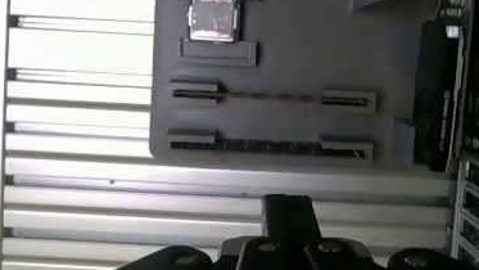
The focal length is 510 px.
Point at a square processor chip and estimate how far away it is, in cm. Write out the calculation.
Pixel: (212, 12)
Edges: (187, 15), (237, 17)
Apparent size = √((237 − 187)² + (17 − 15)²) = 50 px
Physical size ≈ 3.5 cm
Distance from the camera = focal length × physical size ÷ apparent size = 510 × 3.5 ÷ 50 = 35.7 cm
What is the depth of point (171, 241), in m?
0.385
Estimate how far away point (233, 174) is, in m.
0.381
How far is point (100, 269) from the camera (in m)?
0.383
